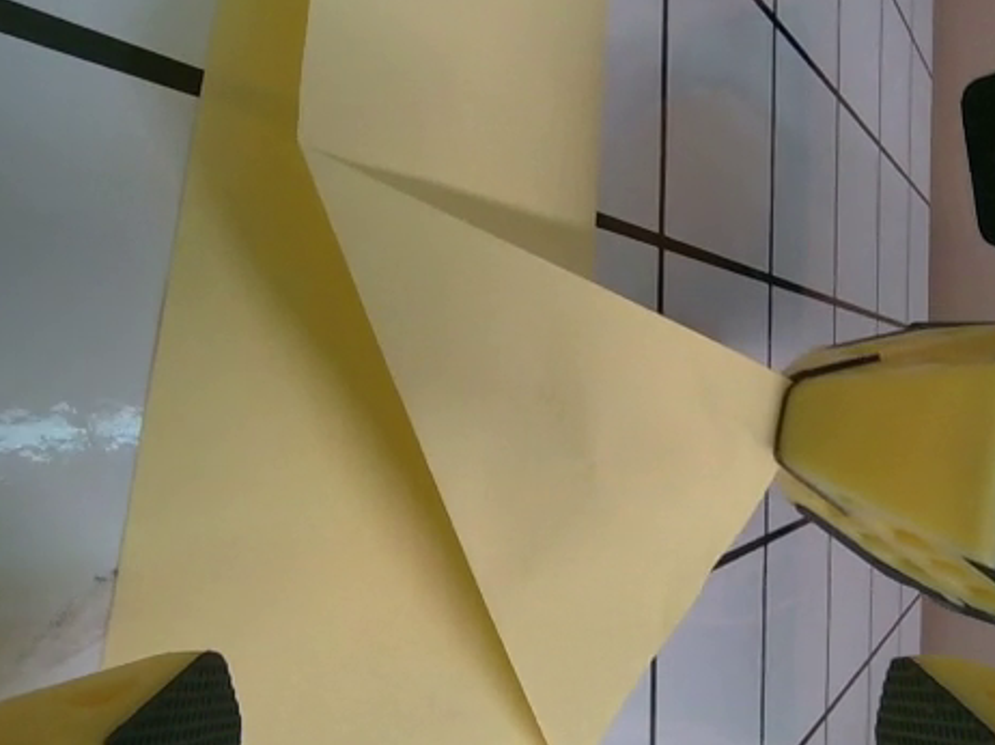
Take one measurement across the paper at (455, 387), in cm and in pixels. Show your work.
True size ≈ 10.1 cm
Endpoints: (157, 337), (773, 442)
Size in pixels = √((773 − 157)² + (442 − 337)²) = 625 px
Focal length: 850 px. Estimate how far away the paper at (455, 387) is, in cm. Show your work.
Depth = focal length × true size / size in pixels = 850 × 10.1 / 625 = 13.7 cm
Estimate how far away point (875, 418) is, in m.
0.143
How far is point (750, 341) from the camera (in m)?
0.310
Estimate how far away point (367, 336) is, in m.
0.144
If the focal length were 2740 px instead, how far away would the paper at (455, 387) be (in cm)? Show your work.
Depth = focal length × true size / size in pixels = 2740 × 10.1 / 625 = 44.3 cm
